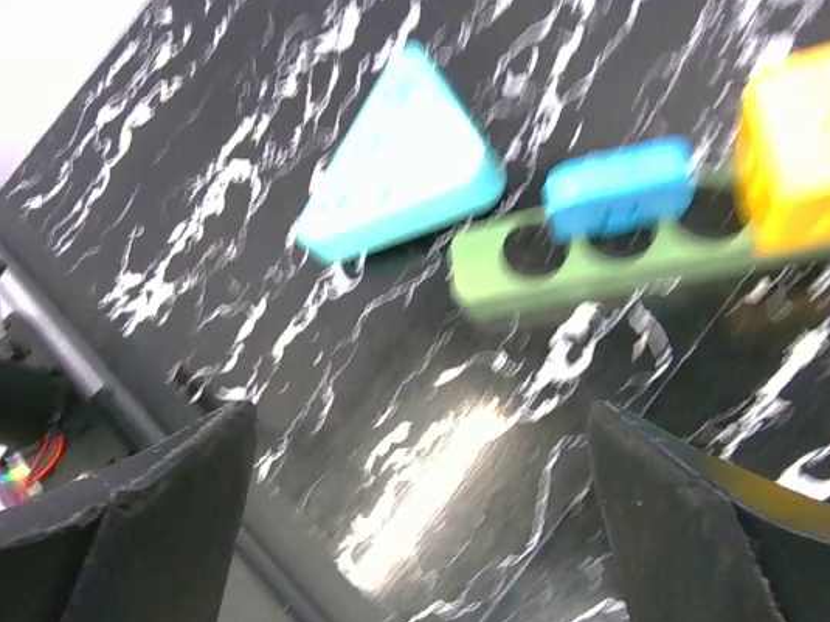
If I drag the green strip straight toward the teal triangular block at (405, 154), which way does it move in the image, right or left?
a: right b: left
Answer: b: left
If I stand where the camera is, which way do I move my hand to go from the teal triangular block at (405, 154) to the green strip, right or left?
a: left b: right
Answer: b: right
